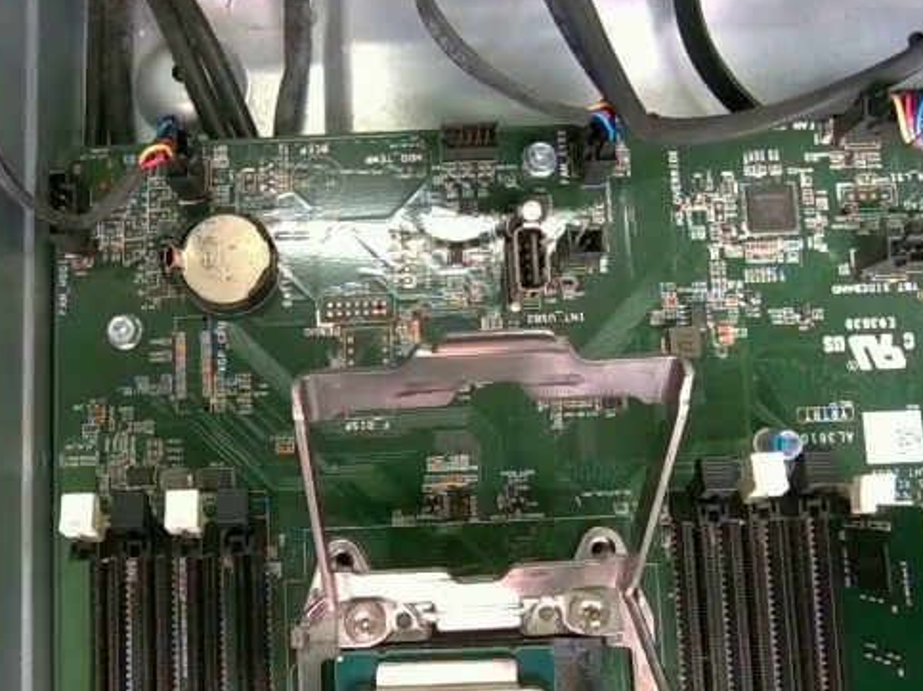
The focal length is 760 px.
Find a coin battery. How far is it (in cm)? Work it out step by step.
Pixel: (228, 258)
Edge pixels: (180, 288), (274, 241)
Span in pixels = √((274 - 180)² + (288 - 241)²) = 105 px
Actual span ≈ 2.3 cm
Depth = focal length × actual span / span in pixels = 760 × 2.3 / 105 = 16.6 cm
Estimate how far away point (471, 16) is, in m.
0.190
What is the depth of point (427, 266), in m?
0.169
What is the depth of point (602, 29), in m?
0.131
